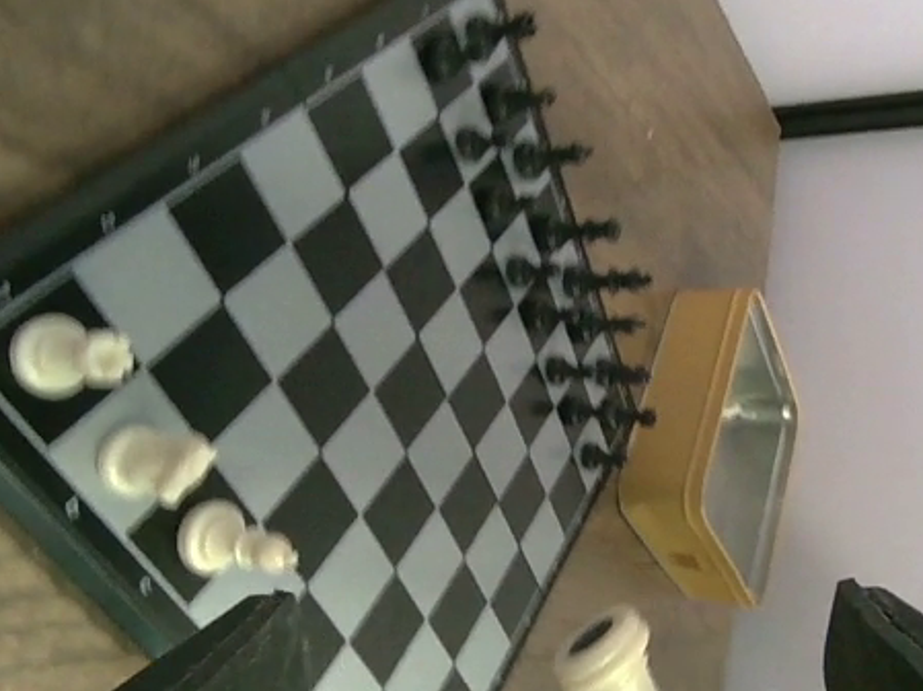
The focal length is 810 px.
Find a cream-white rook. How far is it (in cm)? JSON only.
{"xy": [214, 541], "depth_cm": 22.6}
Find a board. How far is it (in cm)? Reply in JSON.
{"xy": [297, 256], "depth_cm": 26.2}
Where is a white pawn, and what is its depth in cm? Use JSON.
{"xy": [58, 356], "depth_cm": 18.7}
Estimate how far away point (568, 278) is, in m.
0.412
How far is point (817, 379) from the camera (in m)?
0.810
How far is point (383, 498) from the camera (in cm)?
30.0
